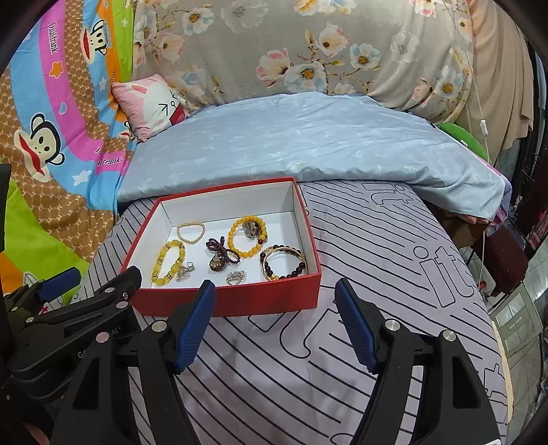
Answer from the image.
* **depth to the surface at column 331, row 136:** 536 millimetres
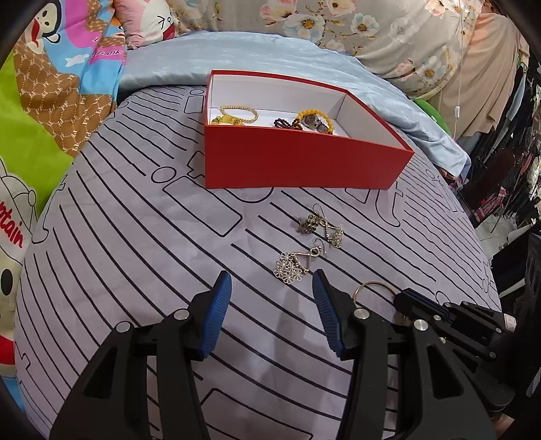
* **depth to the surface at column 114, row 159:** 181 millimetres
